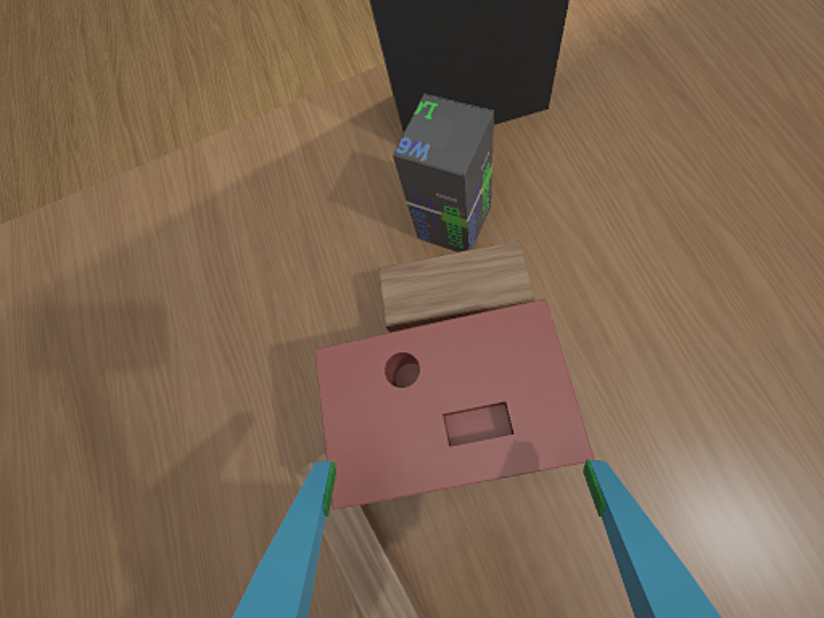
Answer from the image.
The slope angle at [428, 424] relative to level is 0°.
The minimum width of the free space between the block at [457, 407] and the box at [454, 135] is 58 millimetres.
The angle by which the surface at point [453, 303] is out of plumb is 89°.
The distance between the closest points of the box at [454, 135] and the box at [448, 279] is 11 millimetres.
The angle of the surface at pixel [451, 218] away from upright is 0°.
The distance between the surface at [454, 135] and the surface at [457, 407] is 117 millimetres.
